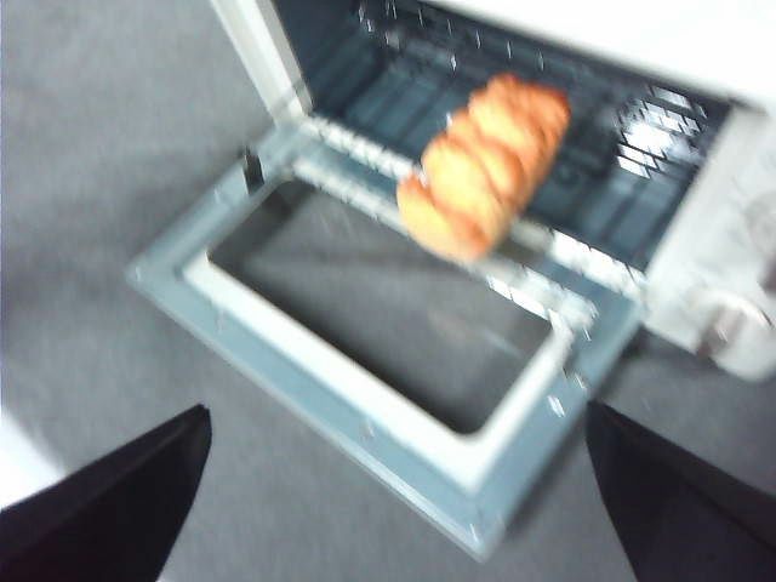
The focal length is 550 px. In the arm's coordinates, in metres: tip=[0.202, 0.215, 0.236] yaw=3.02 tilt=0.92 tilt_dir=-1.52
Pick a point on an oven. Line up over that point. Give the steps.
Oven: pixel (449, 375)
Going straight down, the gripper lands at: (471, 527)
Offset right in the image ≈ -0.012 m
Offset up in the image ≈ 0.094 m
Image right, in the arm's axes = (cos(yaw), sin(yaw)) = (cos(3.02), sin(3.02)) = (-0.993, 0.121)
Image up, in the arm's axes = (-sin(yaw), cos(yaw)) = (-0.121, -0.993)
Move = offset right × image right + offset up × image up = -0.012 × (-0.993, 0.121) + 0.094 × (-0.121, -0.993) = (0.001, -0.095) m
Target = tip + move = (0.202, 0.215) + (0.001, -0.095) = (0.203, 0.120) m
Distance to move = √(0.001² + (-0.095)²) = 0.095 m
Lined up before moving (within 0.02 m)? 0.095 ≥ 0.02, so no
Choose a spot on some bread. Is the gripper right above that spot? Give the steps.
Bread: pixel (486, 164)
Going straight down, the gripper lands at: (471, 527)
Offset right in the image ≈ 0.025 m
Offset up in the image ≈ 0.152 m
Image right, in the arm's axes = (cos(yaw), sin(yaw)) = (cos(3.02), sin(3.02)) = (-0.993, 0.121)
Image up, in the arm's axes = (-sin(yaw), cos(yaw)) = (-0.121, -0.993)
Move = offset right × image right + offset up × image up = 0.025 × (-0.993, 0.121) + 0.152 × (-0.121, -0.993) = (-0.043, -0.148) m
Target = tip + move = (0.202, 0.215) + (-0.043, -0.148) = (0.159, 0.067) m
Distance to move = √((-0.043)² + (-0.148)²) = 0.154 m
Lined up (within 0.02 m)? 0.154 ≥ 0.02, so no
